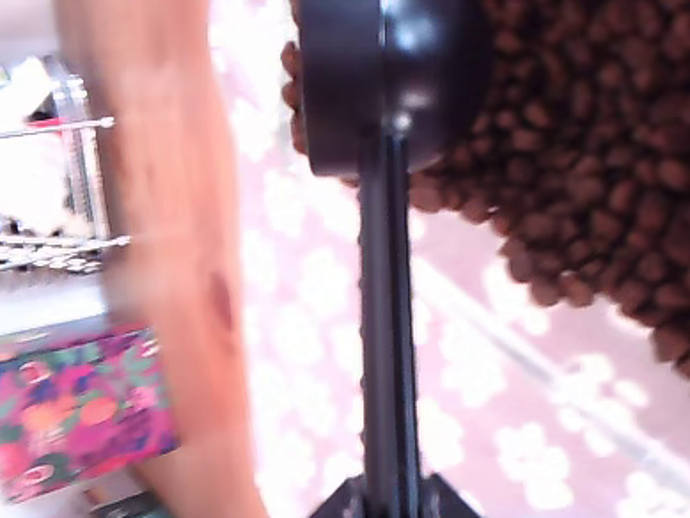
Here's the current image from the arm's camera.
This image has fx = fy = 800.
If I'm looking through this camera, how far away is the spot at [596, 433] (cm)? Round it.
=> 25 centimeters.
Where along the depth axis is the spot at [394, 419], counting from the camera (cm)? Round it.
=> 12 centimeters.
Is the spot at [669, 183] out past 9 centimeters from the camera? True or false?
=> True.
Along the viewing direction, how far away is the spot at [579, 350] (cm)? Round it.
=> 25 centimeters.
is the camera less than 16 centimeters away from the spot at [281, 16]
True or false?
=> False.
